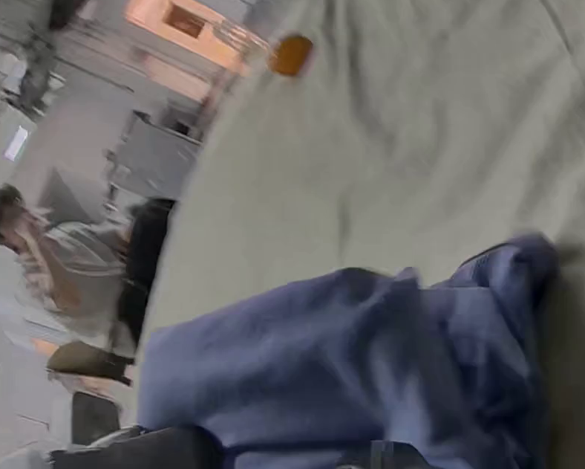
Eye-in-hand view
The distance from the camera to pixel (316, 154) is 43.5 centimetres.
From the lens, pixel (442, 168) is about 24.3 centimetres away.
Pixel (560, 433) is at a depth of 12.5 centimetres.
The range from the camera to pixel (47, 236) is 145.5 centimetres.
